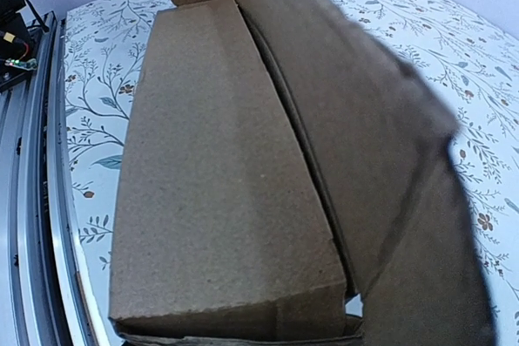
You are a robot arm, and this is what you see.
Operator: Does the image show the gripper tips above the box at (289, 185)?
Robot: no
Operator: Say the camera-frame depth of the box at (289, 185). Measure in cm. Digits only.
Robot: 7.0
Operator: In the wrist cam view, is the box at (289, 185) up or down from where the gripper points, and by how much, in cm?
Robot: 5.3 up
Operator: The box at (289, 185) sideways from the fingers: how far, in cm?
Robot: 1.0 right
